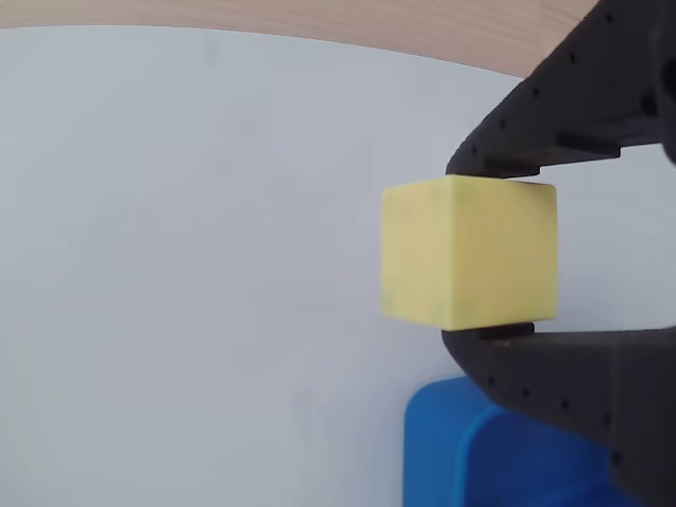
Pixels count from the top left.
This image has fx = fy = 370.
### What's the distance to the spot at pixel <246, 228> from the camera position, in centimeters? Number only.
21.2

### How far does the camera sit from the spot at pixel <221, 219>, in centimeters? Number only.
20.9

